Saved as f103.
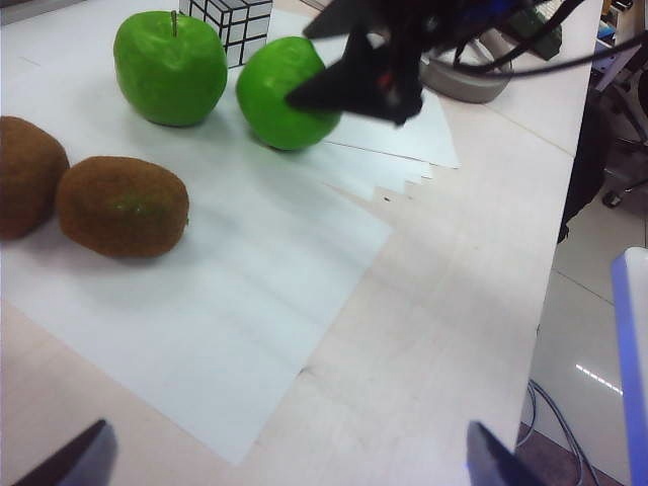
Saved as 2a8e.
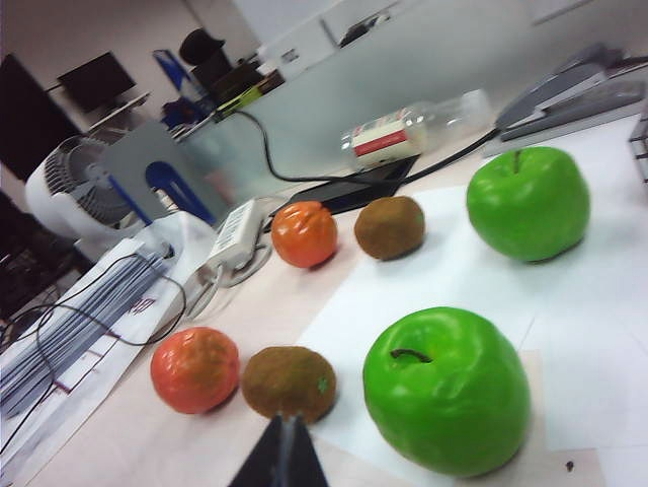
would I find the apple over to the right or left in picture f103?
Left
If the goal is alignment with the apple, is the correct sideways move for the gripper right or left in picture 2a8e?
Right
